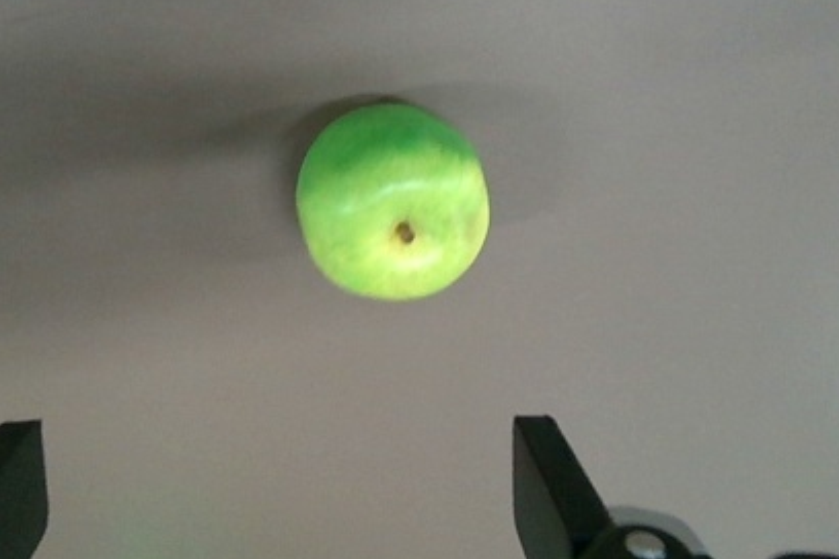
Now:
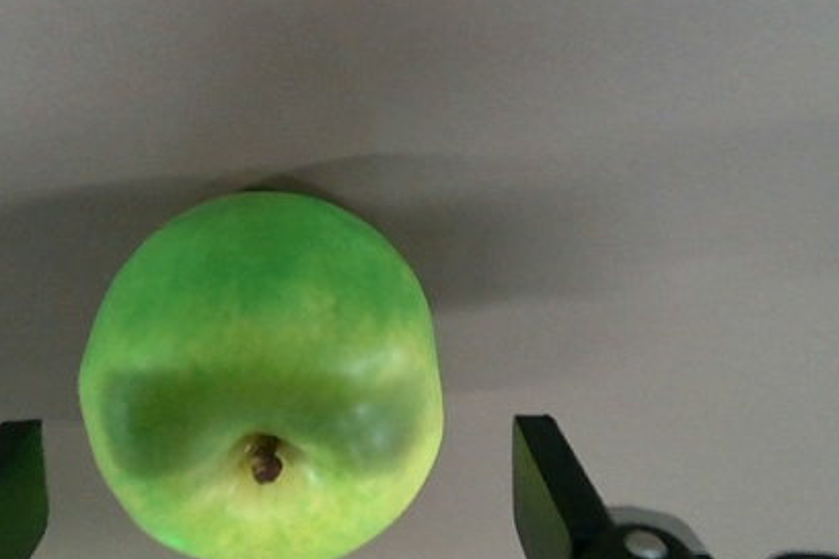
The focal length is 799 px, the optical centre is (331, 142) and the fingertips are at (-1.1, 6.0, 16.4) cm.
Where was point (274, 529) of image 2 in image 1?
[410, 270]
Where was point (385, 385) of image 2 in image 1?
[463, 193]
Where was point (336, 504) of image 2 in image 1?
[441, 254]
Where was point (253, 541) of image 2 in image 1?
[399, 277]
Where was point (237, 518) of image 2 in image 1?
[391, 265]
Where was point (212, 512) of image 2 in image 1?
[379, 262]
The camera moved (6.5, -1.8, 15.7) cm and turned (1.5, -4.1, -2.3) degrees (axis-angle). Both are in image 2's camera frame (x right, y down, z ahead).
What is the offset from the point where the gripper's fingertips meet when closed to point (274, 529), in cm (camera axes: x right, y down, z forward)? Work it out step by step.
Same point in image 1: (410, 270)
Lens distortion: small
Without the rotation = (410, 270) rotated by (-1.5, 4.1, 2.3) degrees = (463, 297)
Shift in y = 297 - 529 = -232 px
Pixels from centre = 297 - 142 = 155 px
Depth = (focal length * move down - pixels from centre * move ahead) / shift = (799 * (-1.8) - 155 * 15.7) / (-232) = (-1438.2 - 2433.5) / (-232) = -3871.7 / (-232) = 16.7 cm
Right of the camera = (x - centre x) * depth / focal length = (274 - 331) * 16.7 / 799 = -1.2 cm
Down from the camera = (y - centre y) * depth / focal length = (529 - 142) * 16.7 / 799 = 8.1 cm
Offset = (right, down, depth) - fingertips = (-1.2, 8.1, 16.7) - (-1.1, 6.0, 16.4) = (-0.1, 2.1, 0.3) cm
Would closing now pinch that exact spot? no
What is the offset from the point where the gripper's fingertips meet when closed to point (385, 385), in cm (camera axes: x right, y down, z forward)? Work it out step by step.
Same point in image 1: (463, 193)
Lens distortion: small
Without the rotation = (463, 193) rotated by (-1.5, 4.1, 2.3) degrees = (520, 221)
Shift in y = 221 - 385 = -164 px
Pixels from centre = 221 - 142 = 79 px
Depth = (focal length * move down - pixels from centre * move ahead) / shift = (799 * (-1.8) - 79 * 15.7) / (-164) = (-1438.2 - 1240.3) / (-164) = -2678.5 / (-164) = 16.3 cm
Right of the camera = (x - centre x) * depth / focal length = (385 - 331) * 16.3 / 799 = 1.1 cm
Down from the camera = (y - centre y) * depth / focal length = (385 - 142) * 16.3 / 799 = 5.0 cm
Offset = (right, down, depth) - fingertips = (1.1, 5.0, 16.3) - (-1.1, 6.0, 16.4) = (2.2, -1.0, -0.1) cm
Would closing now pinch that exact spot? maybe
